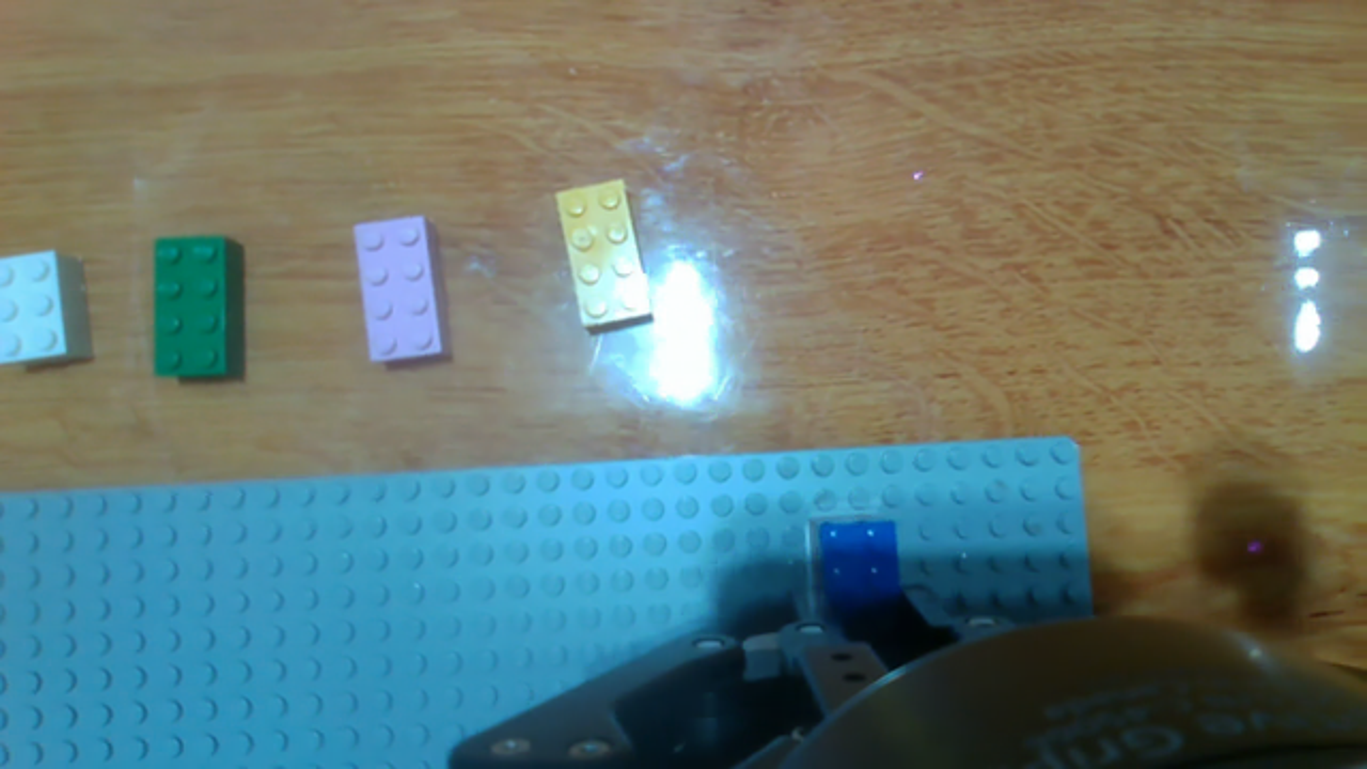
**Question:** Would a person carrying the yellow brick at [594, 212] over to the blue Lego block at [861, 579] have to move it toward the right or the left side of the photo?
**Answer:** Right.

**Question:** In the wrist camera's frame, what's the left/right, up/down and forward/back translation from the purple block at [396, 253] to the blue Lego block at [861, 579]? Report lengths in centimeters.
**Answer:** Right 10.0 cm, down 6.7 cm and back 4.2 cm.

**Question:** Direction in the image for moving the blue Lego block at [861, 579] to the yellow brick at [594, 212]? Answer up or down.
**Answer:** Up.

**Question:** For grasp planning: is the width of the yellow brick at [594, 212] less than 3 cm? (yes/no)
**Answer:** Yes.

